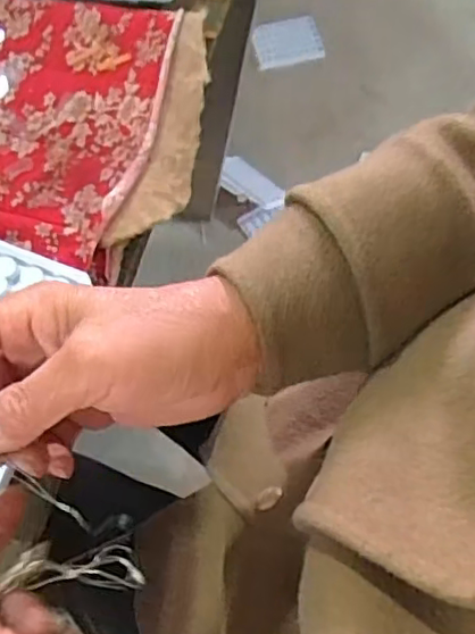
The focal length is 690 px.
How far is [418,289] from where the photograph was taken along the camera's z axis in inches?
11.67

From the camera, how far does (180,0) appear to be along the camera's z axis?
0.45 meters

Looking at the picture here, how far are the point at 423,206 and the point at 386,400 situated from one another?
7.5 cm

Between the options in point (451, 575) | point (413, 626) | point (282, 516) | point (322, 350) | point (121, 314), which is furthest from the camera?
point (282, 516)

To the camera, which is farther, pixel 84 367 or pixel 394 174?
pixel 394 174

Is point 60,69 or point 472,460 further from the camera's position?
point 60,69

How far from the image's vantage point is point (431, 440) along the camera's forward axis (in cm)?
25.7

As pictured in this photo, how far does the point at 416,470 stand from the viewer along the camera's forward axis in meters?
0.25

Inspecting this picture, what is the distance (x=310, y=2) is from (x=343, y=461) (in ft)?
4.16

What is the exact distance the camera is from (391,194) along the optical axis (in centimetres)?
28.6

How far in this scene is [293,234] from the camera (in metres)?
0.28

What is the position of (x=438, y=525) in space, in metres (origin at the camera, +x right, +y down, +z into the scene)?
(0.064, 0.068, 0.227)

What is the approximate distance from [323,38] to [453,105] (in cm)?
26.5

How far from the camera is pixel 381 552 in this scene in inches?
8.72

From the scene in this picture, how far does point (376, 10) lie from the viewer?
54.96 inches

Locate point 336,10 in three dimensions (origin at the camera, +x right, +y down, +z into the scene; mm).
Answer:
(170, -546, 1380)

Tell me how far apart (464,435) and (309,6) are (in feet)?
4.21

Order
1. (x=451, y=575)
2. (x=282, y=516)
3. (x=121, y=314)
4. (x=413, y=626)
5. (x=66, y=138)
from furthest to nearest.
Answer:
(x=66, y=138), (x=282, y=516), (x=121, y=314), (x=413, y=626), (x=451, y=575)

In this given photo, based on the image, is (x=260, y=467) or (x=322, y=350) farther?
(x=260, y=467)

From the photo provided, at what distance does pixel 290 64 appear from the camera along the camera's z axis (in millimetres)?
1340

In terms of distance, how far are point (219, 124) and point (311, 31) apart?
17.79 inches

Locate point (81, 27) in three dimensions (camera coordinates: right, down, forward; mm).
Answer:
(-94, -169, 427)

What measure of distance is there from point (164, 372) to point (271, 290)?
0.05m
